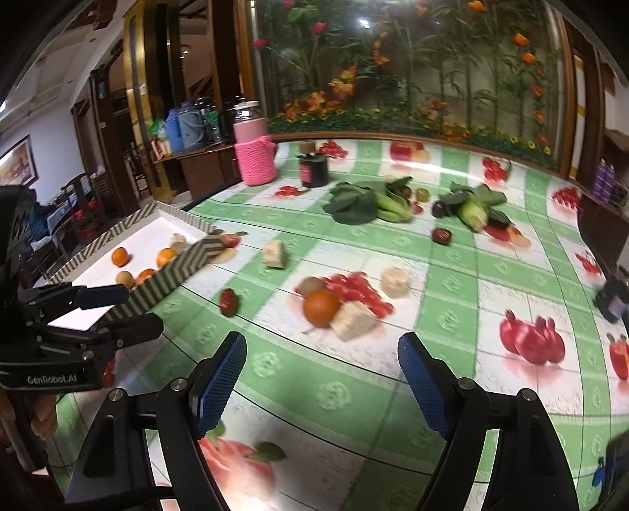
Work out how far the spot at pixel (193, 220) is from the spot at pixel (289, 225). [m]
0.140 m
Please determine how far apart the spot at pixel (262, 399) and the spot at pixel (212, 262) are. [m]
0.190 m
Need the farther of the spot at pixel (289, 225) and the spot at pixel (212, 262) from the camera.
the spot at pixel (289, 225)
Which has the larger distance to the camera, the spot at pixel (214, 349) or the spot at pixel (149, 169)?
the spot at pixel (149, 169)
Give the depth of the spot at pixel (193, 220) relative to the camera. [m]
0.305 m
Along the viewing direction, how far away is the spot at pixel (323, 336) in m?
0.189 m
